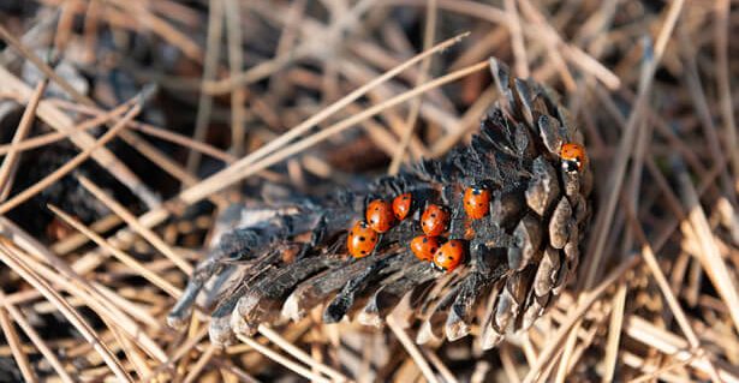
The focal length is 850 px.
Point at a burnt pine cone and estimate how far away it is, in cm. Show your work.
Pixel: (392, 271)
Endpoints: (168, 318), (590, 185)
Span in pixels = √((590 - 168)² + (318 - 185)²) = 442 px
True span ≈ 8.3 cm
Depth = focal length · true span / span in pixels = 850 · 8.3 / 442 = 16.0 cm
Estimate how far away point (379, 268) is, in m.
0.163
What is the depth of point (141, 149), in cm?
20.6
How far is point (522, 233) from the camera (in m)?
0.147
